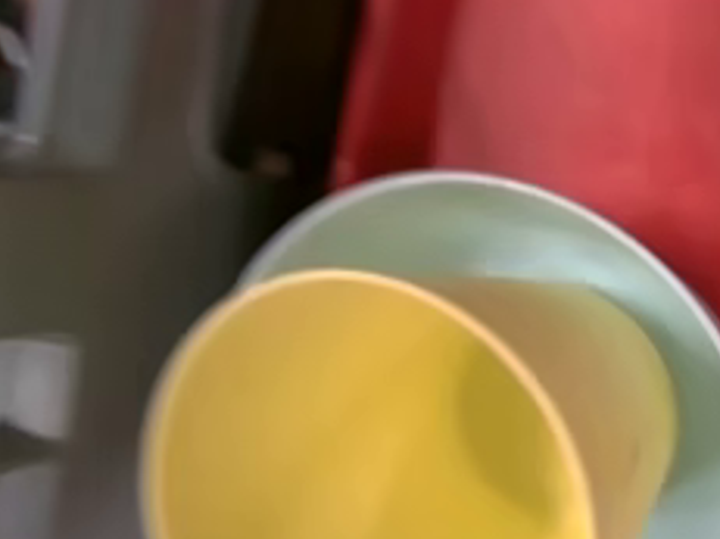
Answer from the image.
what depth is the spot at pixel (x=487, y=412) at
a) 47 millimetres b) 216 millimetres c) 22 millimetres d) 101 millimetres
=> b
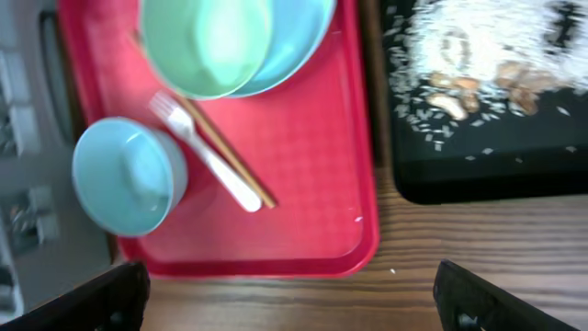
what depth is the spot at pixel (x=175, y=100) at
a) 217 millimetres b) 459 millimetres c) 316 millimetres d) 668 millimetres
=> c
